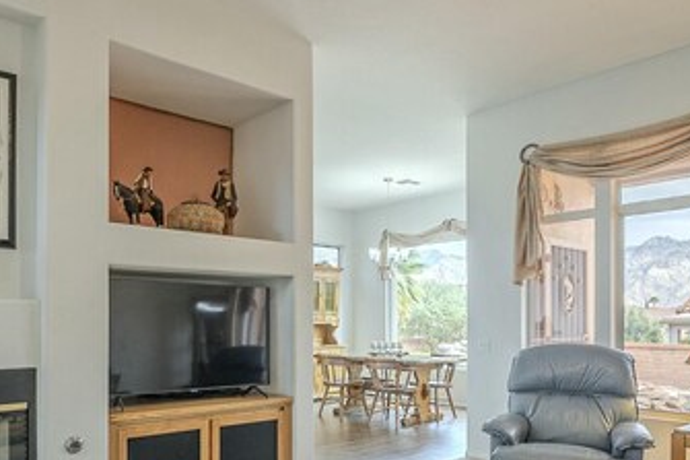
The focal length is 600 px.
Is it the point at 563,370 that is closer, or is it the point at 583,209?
the point at 563,370

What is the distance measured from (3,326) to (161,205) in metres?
1.21

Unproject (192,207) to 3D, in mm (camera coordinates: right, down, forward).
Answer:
(-952, -126, 3721)

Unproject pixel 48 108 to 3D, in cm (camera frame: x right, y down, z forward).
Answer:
(-149, -59, 304)

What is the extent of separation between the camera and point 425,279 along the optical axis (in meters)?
9.26

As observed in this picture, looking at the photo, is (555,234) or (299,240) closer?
(299,240)

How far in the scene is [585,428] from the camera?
3.85 m

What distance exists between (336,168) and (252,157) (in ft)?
10.8

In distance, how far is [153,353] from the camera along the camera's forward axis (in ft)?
11.3

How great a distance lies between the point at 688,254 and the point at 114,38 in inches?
162

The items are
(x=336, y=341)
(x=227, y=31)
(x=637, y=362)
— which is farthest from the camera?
(x=336, y=341)

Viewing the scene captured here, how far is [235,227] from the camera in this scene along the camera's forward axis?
4.33m

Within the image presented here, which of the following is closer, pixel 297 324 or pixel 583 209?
pixel 297 324

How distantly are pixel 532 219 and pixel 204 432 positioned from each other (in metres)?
3.16

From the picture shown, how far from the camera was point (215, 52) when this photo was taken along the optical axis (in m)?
3.74

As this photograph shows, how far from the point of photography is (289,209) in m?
4.05

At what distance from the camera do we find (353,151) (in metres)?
6.97

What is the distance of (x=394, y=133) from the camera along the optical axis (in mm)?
6340

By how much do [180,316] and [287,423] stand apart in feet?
3.30

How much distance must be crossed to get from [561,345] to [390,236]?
5209 millimetres

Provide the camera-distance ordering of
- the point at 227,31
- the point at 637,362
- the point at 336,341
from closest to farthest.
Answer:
the point at 227,31
the point at 637,362
the point at 336,341

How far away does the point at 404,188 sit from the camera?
28.8ft

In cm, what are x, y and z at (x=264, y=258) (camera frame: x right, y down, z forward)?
(-53, 20, 386)
